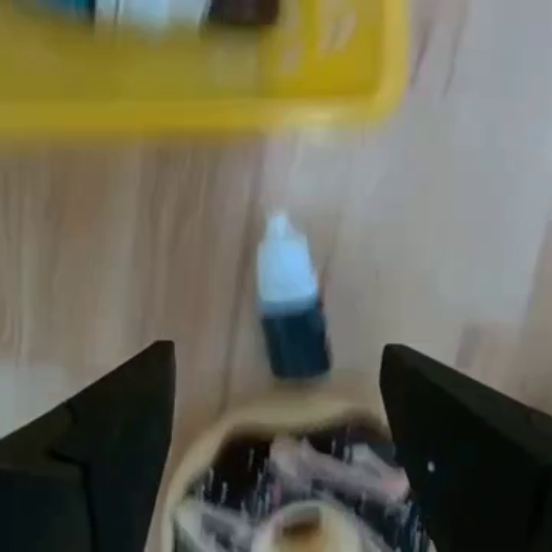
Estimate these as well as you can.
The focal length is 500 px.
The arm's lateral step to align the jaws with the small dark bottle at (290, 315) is 0.7 cm right.
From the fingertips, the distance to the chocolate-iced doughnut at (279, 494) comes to 5.0 cm.
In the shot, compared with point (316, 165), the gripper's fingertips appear lower.
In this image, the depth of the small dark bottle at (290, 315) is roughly 15.2 cm.
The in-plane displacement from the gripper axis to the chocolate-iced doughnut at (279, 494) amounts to 0.2 cm right and 4.8 cm down.
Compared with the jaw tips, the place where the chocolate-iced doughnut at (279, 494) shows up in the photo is lower.
